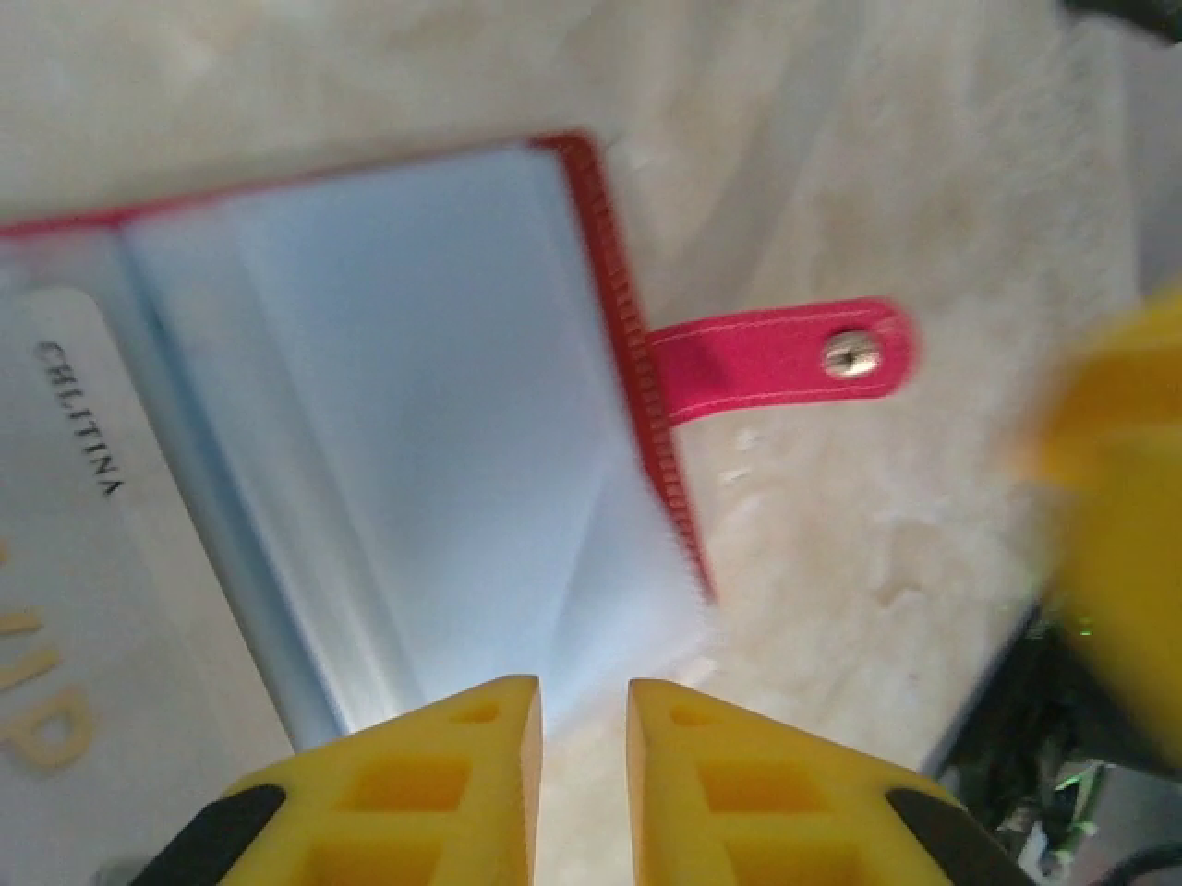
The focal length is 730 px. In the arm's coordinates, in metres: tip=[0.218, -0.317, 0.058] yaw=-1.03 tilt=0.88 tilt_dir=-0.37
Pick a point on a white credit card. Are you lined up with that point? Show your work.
White credit card: at (137, 709)
Going straight down, the gripper lands at: (460, 670)
Gap right in the image ~ -0.044 m
Gap up in the image ~ 0.002 m
Image right, in the arm's axes = (cos(yaw), sin(yaw)) = (cos(-1.03), sin(-1.03)) = (0.515, -0.857)
Image up, in the arm's axes = (-sin(yaw), cos(yaw)) = (0.857, 0.515)
Move = gap right * image right + gap up * image up = -0.044 * (0.515, -0.857) + 0.002 * (0.857, 0.515) = (-0.021, 0.039) m
Target = tip + move = (0.218, -0.317) + (-0.021, 0.039) = (0.197, -0.278) m
Distance to move = sqrt((-0.021)**2 + 0.039**2) = 0.044 m
Lined up (within 0.02 m)? 0.044 >= 0.02, so no
